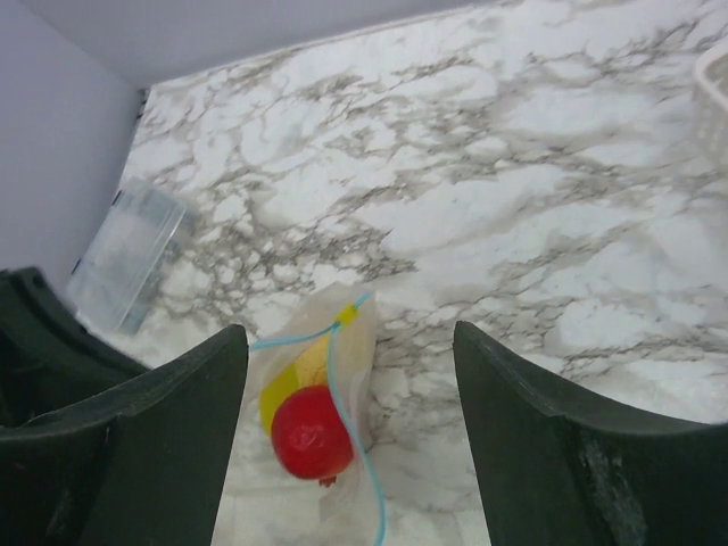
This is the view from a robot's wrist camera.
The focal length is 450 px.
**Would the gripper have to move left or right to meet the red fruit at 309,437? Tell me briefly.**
Relative to my fingers, the red fruit at 309,437 is on my left.

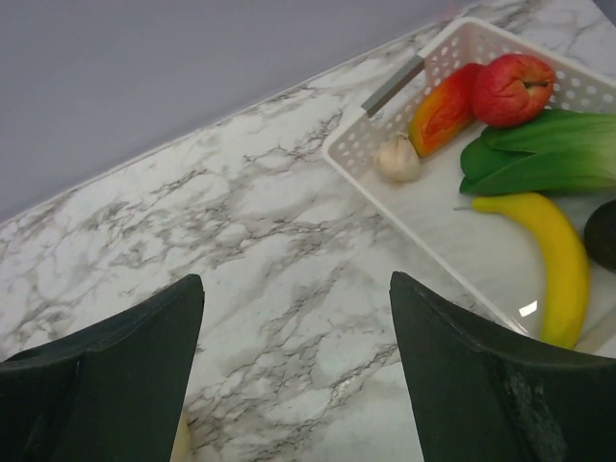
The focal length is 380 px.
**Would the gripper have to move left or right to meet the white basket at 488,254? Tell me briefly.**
Relative to my fingers, the white basket at 488,254 is on my right.

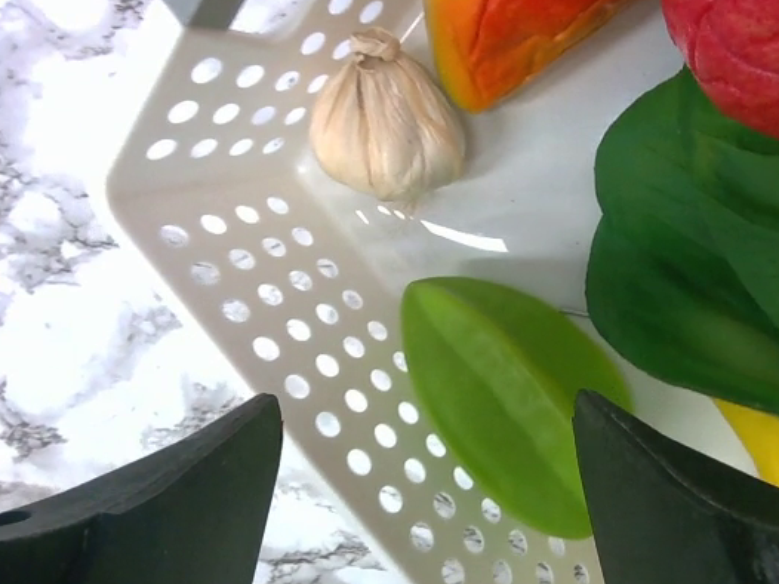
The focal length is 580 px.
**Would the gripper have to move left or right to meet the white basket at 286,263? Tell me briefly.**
Relative to my fingers, the white basket at 286,263 is on my left.

